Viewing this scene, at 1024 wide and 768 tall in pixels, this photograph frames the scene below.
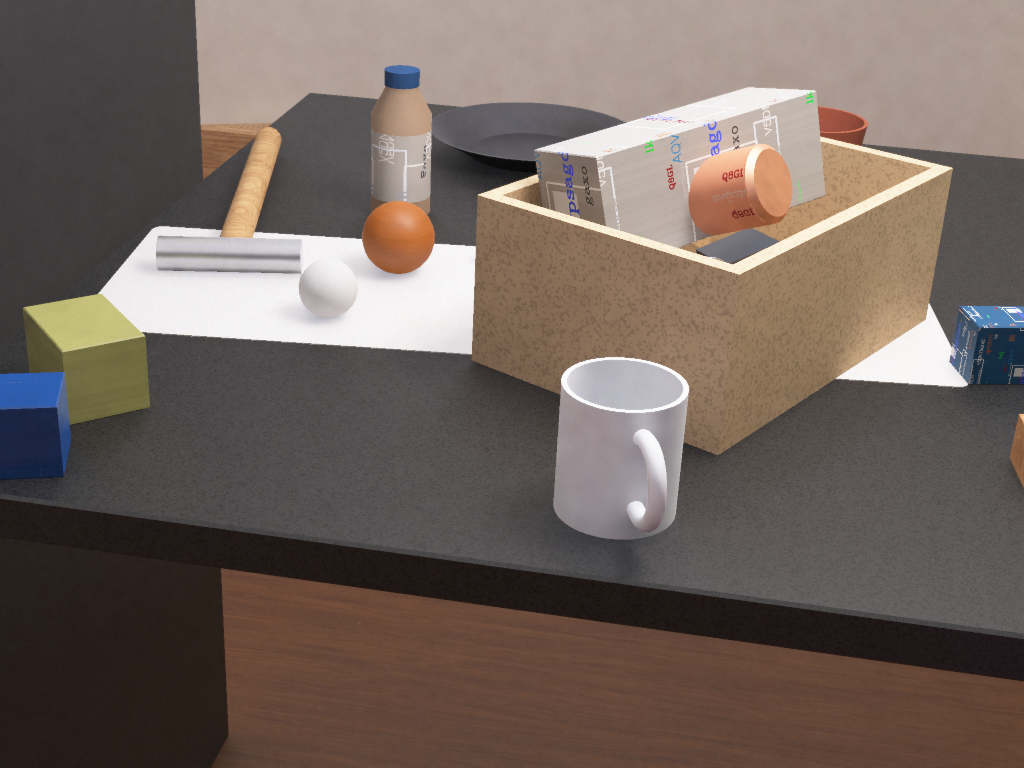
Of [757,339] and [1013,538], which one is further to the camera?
[757,339]

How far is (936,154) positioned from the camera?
5.085ft

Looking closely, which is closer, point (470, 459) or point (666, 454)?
point (666, 454)

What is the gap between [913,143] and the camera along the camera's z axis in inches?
151.36

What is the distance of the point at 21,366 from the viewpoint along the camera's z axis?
998mm

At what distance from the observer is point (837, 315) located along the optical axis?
1006 millimetres

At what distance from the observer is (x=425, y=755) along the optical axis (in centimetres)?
206.8

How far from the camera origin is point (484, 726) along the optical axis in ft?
6.990

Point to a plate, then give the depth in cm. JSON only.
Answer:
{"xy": [515, 130], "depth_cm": 154.0}

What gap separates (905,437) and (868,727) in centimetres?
131.9

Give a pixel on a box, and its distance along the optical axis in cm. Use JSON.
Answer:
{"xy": [89, 355], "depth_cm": 91.3}

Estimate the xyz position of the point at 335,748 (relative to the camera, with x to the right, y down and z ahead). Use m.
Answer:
(-0.245, 0.505, 2.073)

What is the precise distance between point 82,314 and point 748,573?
1.481 ft

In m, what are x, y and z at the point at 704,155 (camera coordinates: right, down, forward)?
(0.128, -0.152, 0.995)

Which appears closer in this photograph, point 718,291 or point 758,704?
point 718,291

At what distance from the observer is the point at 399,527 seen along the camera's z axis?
834 millimetres

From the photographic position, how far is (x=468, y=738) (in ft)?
6.907

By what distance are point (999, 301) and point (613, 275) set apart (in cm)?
40.8

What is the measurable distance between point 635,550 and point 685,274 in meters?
0.179
